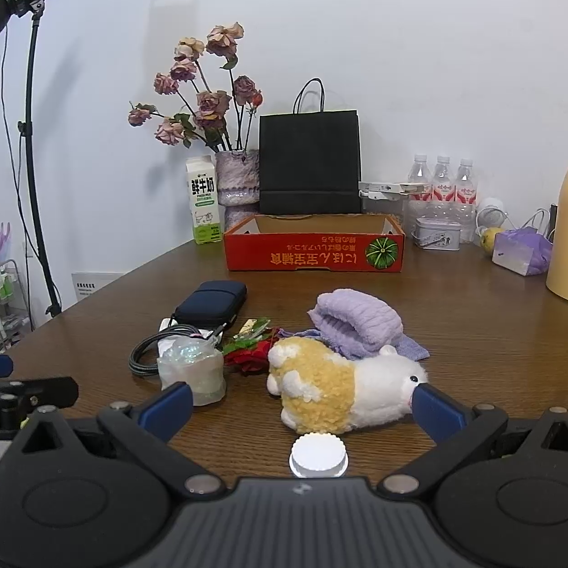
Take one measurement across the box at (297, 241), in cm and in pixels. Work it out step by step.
Physical span ~ 32.2 cm
Edge pixels: (224, 241), (403, 243)
Apparent span = sqrt((403 - 224)**2 + (243 - 241)**2) = 179 px
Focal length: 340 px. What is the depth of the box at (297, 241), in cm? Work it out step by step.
Distance = focal length * physical span / apparent span = 340 * 32.2 / 179 = 61.2 cm
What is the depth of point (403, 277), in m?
0.569
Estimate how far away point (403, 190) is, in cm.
70.3
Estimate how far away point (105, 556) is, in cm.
3.3
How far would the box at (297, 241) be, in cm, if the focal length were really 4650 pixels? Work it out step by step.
Distance = focal length * physical span / apparent span = 4650 * 32.2 / 179 = 836.5 cm
